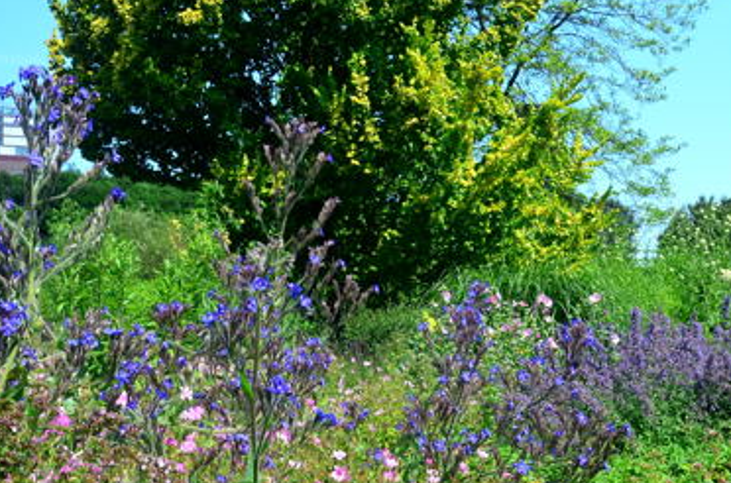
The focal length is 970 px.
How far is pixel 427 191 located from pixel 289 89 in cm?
236

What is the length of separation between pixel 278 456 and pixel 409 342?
202 inches

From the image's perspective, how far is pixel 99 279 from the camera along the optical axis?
8991mm

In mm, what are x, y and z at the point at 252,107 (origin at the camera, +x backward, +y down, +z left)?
(-12592, -1732, 1453)

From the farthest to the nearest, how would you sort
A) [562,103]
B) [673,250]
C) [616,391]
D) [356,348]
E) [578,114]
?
[578,114], [673,250], [562,103], [356,348], [616,391]

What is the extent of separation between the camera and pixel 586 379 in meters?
6.68

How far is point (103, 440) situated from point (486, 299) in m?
4.73

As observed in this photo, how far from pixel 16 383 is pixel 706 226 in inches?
709

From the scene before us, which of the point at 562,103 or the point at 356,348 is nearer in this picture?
the point at 356,348

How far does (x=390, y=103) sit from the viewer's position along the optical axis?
11.2 metres

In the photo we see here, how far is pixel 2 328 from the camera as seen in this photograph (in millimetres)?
3480

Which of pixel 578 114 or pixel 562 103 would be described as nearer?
pixel 562 103

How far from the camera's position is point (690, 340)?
7049 millimetres

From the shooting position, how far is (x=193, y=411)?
4278mm

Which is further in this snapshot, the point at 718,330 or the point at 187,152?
the point at 187,152

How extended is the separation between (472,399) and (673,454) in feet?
4.43

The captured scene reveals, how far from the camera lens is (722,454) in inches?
223

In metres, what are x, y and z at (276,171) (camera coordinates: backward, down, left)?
(-3.51, -0.25, 0.32)

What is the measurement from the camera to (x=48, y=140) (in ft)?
13.6

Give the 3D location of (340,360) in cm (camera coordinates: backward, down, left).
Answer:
(-864, 107, 22)

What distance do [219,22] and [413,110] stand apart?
248 cm

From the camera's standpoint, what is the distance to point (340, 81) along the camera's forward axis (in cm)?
1205

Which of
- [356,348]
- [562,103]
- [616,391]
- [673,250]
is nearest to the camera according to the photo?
[616,391]
